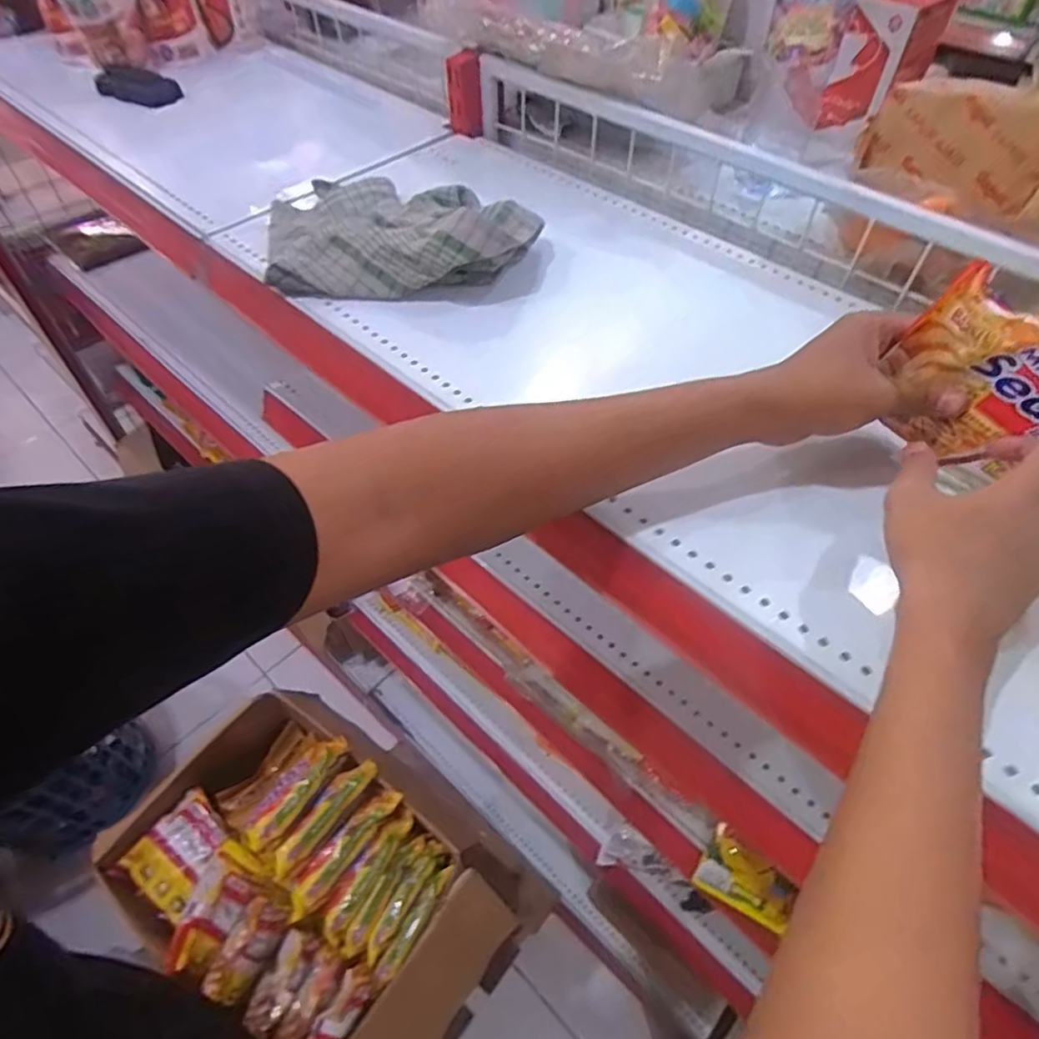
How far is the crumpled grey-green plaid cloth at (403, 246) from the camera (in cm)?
58.9
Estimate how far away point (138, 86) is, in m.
0.781
